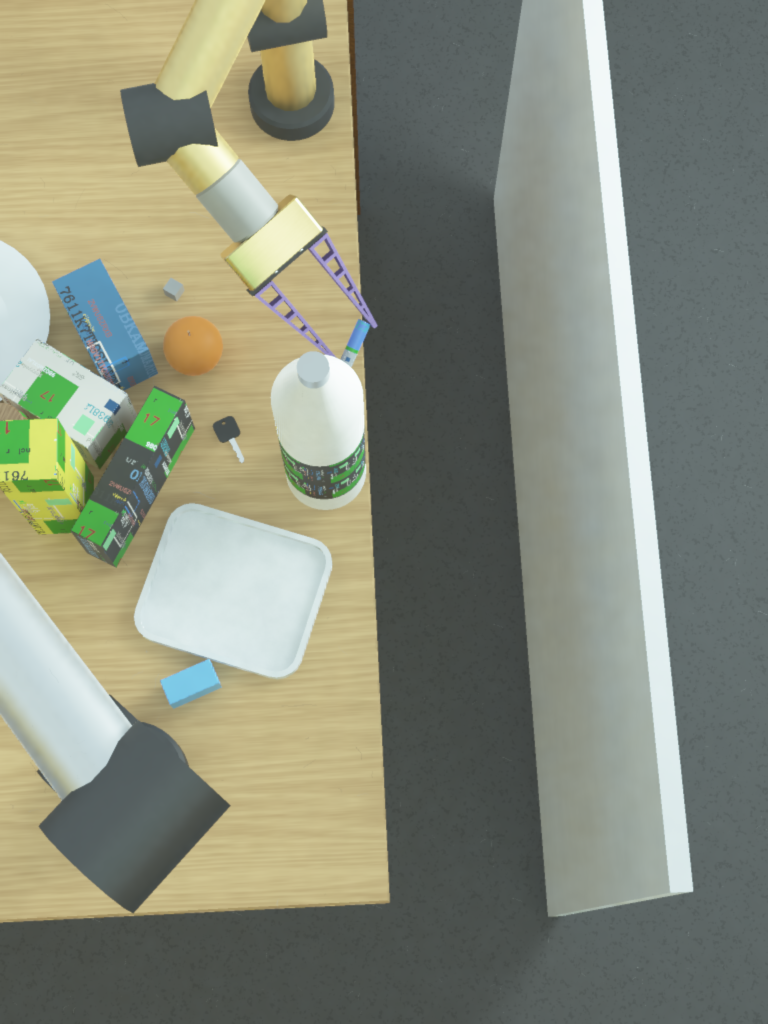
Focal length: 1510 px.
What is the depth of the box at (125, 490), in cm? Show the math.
Actual size ≈ 19.0 cm
Edge pixels: (90, 554), (179, 397)
Apparent size = sqrt((179 - 90)^2 + (554 - 397)^2) = 180 px
Depth = focal length * actual size / apparent size = 1510 * 19.0 / 180 = 159.4 cm
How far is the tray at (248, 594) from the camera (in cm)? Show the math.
Actual size ≈ 18.5 cm
Edge pixels: (151, 565), (315, 615)
Apparent size = sqrt((315 - 151)^2 + (615 - 565)^2) = 171 px
Depth = focal length * actual size / apparent size = 1510 * 18.5 / 171 = 163.4 cm
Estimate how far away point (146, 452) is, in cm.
156.8
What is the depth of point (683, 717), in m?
2.390
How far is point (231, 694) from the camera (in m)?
1.590
